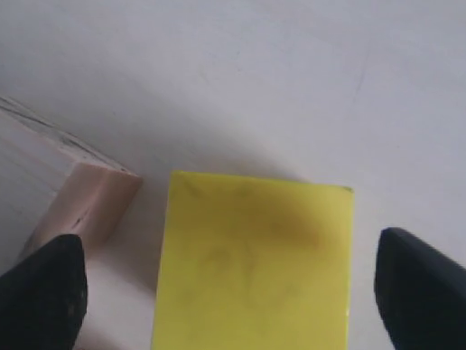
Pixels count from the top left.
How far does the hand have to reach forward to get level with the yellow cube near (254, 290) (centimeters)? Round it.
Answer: Approx. 1 cm
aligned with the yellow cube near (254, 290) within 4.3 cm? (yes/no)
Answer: Yes
